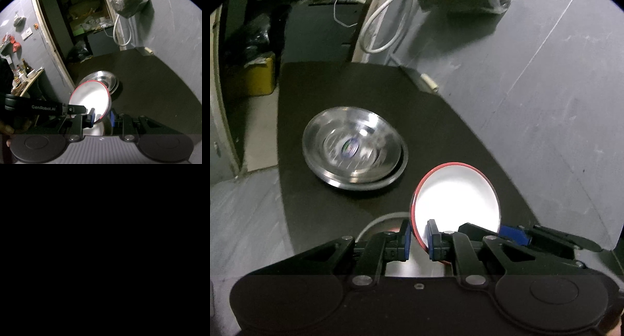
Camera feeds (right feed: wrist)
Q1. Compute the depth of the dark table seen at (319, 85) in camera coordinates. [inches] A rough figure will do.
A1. 15 inches

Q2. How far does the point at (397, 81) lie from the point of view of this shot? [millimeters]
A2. 546 millimeters

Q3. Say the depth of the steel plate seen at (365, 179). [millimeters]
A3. 253 millimeters

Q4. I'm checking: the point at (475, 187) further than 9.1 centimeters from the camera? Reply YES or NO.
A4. YES

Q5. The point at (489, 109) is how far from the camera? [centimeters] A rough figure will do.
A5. 48 centimeters

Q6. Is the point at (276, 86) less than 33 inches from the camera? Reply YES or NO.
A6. NO

